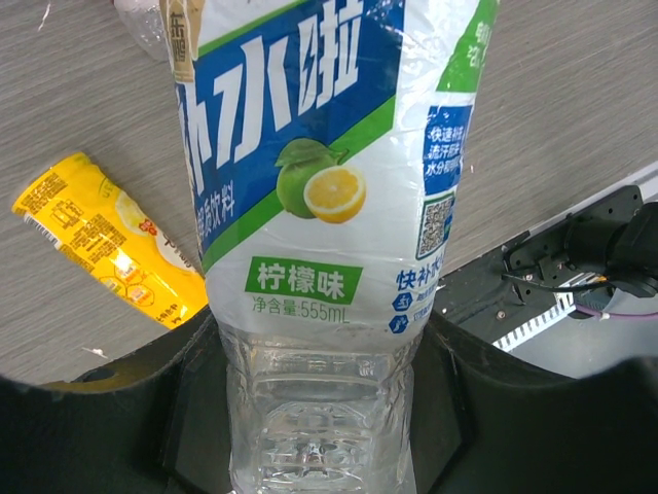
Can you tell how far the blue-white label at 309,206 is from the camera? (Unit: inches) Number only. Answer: 2.8
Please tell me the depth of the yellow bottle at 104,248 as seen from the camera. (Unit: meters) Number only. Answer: 0.307
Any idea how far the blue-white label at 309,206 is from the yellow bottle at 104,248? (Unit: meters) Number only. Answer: 0.290
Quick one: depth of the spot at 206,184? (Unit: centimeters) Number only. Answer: 7.7
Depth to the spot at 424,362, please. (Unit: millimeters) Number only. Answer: 101
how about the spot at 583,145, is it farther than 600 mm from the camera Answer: No.
